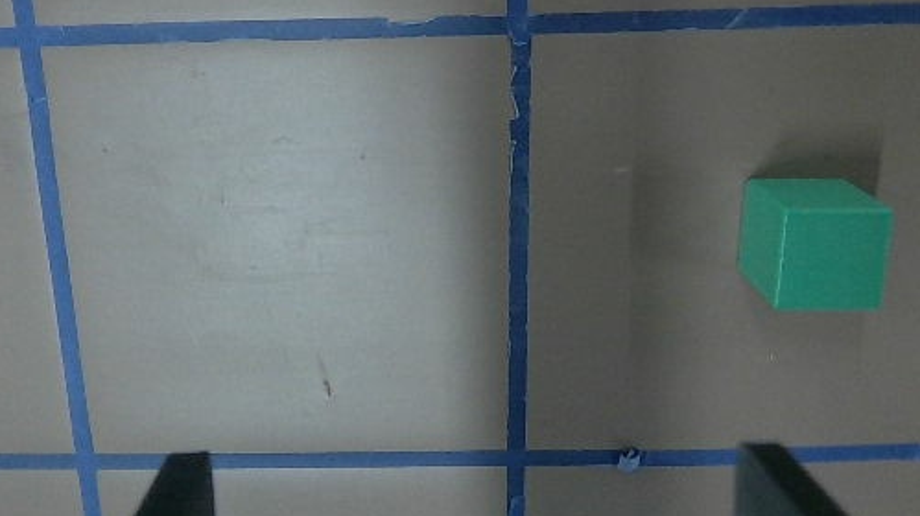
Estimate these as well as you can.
Along the approach axis only, how far from the fingertips to the green block (cm)?
22.5
how far is the green block off the gripper centerline, left or right (cm)?
right by 17.0
